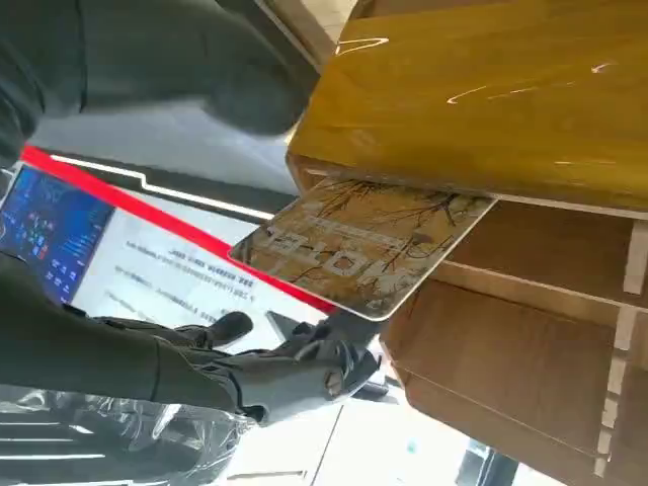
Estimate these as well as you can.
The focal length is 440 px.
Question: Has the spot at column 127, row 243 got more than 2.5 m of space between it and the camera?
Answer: Yes.

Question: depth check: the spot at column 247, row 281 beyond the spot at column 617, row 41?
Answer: Yes.

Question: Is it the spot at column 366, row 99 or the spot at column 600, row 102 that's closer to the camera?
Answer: spot at column 600, row 102

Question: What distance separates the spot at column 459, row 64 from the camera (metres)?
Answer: 0.123

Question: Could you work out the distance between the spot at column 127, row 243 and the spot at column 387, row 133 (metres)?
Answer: 4.424

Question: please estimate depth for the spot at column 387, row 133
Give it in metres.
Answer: 0.130

